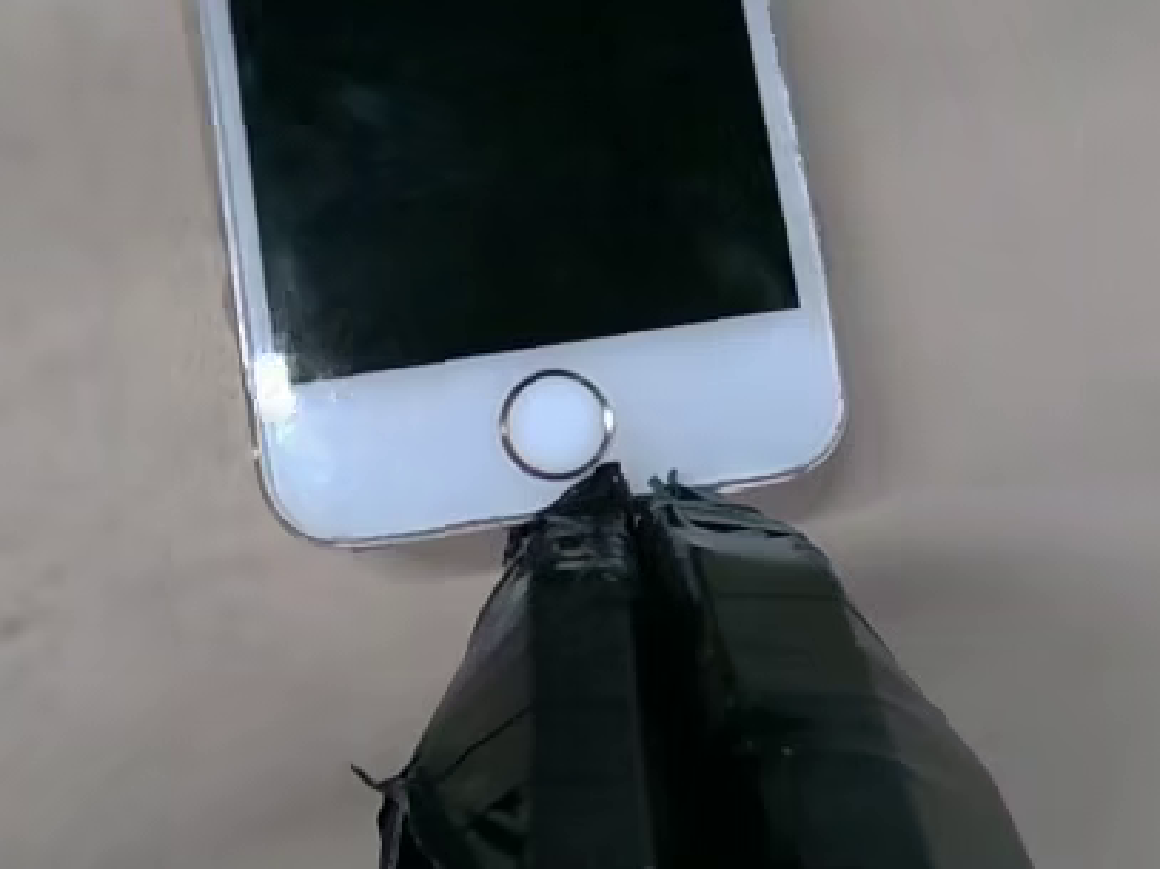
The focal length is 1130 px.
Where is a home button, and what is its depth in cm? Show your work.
Pixel: (554, 420)
Opposite edges: (517, 465), (593, 389)
Apparent size = √((593 − 517)² + (465 − 389)²) = 107 px
Actual size ≈ 1.1 cm
Depth = focal length × actual size / apparent size = 1130 × 1.1 / 107 = 11.6 cm
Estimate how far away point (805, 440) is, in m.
0.119
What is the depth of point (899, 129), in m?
0.127
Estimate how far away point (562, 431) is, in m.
0.117
